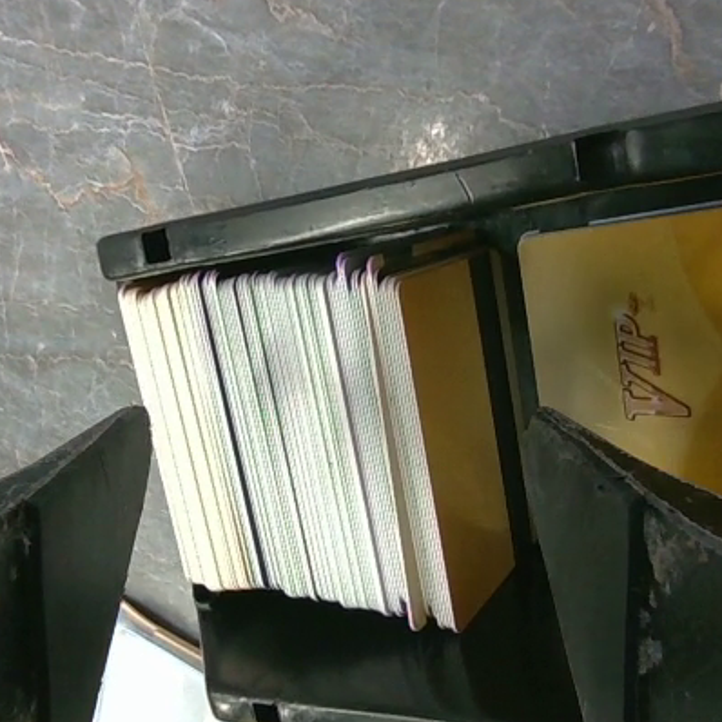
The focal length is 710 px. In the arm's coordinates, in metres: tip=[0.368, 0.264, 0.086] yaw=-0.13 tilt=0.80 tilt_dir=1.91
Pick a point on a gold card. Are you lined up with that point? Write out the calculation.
Gold card: at (643, 307)
Where the gripper would land if lowered vertically: (363, 402)
Gap right in the image ≈ 0.057 m
Gap up in the image ≈ 0.019 m
Image right, in the arm's axes = (cos(yaw), sin(yaw)) = (cos(-0.13), sin(-0.13)) = (0.992, -0.130)
Image up, in the arm's axes = (-sin(yaw), cos(yaw)) = (0.130, 0.992)
Move = gap right * image right + gap up * image up = 0.057 * (0.992, -0.130) + 0.019 * (0.130, 0.992) = (0.059, 0.011) m
New position = tip + move = (0.368, 0.264) + (0.059, 0.011) = (0.427, 0.275) m
Length of the move = sqrt(0.059^2 + 0.011^2) = 0.060 m
Lined up (within 0.02 m)? 0.060 >= 0.02, so no
